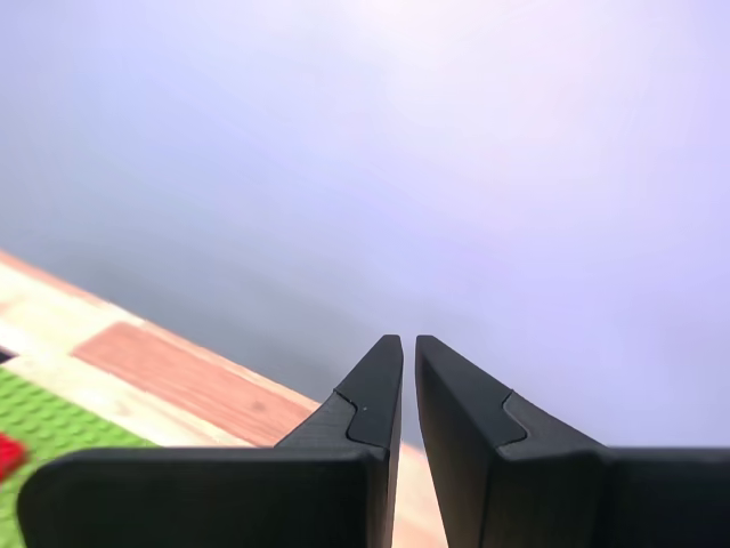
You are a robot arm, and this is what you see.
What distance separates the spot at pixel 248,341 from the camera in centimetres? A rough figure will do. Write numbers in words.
one hundred twenty-three centimetres

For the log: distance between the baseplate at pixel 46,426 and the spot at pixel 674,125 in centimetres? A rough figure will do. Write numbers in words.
ninety-nine centimetres

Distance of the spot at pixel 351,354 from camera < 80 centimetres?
no

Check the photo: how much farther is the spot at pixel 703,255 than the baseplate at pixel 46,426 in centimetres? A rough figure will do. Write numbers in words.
forty-two centimetres

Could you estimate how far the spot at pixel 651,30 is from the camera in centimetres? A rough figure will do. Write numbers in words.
seventy-three centimetres

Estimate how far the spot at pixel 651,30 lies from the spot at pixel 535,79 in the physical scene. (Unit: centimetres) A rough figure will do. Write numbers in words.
nineteen centimetres

